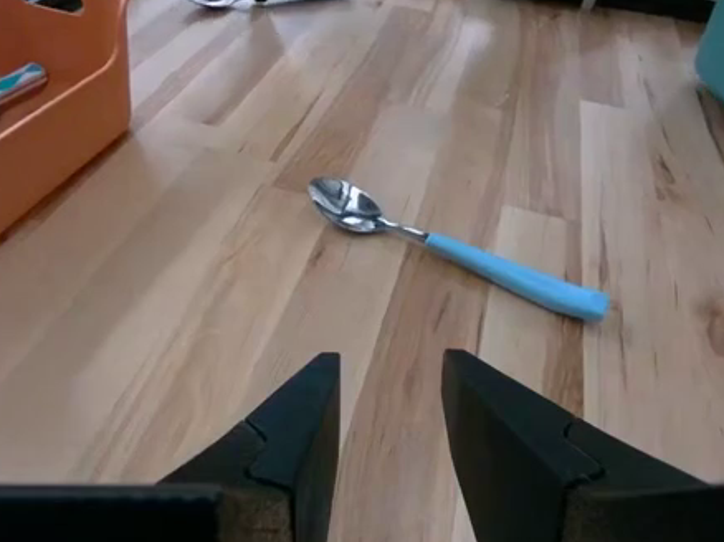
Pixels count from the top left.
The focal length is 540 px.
Straight-line range from the fingertips to the light blue spoon handle located at (567,298): 15.9 cm.
